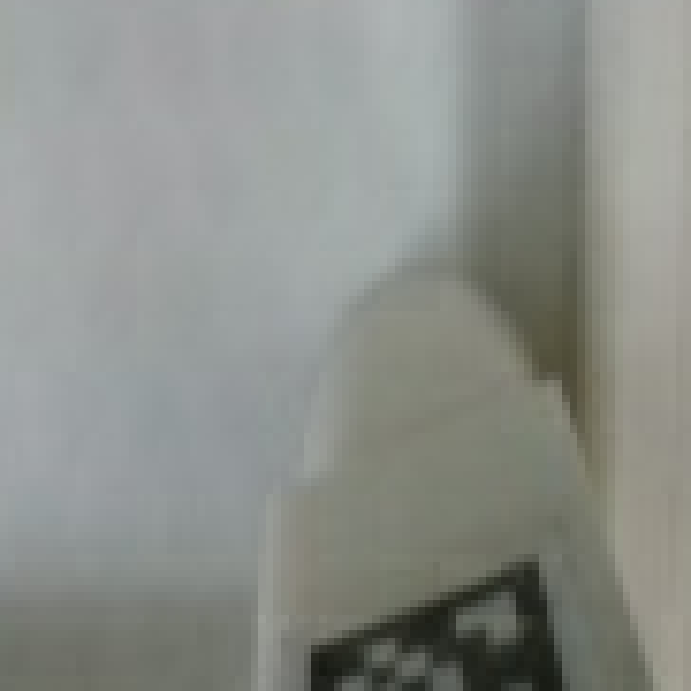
- What is the distance between the camera and the spot at pixel (18, 391)? Use centimetres. Answer in JSON.
- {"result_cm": 15.5}
- Give the depth of the spot at pixel (3, 277) relative to the camera. Use centimetres. Answer in JSON.
- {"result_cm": 15.3}
- is the spot at pixel (520, 72) closer than 30 cm to the camera
Answer in JSON.
- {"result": true}
- How far back from the lens is the spot at pixel (466, 155)? Use centimetres. Answer in JSON.
- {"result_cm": 15.1}
- What's the range from the camera to the spot at pixel (368, 330)? Use centimetres. Answer in JSON.
- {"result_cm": 14.8}
- What is the depth value of the spot at pixel (360, 224)? Use centimetres. Answer in JSON.
- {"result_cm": 15.2}
- What's the distance to the spot at pixel (565, 254) from the camera position? Use centimetres. Answer in JSON.
- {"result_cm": 15.3}
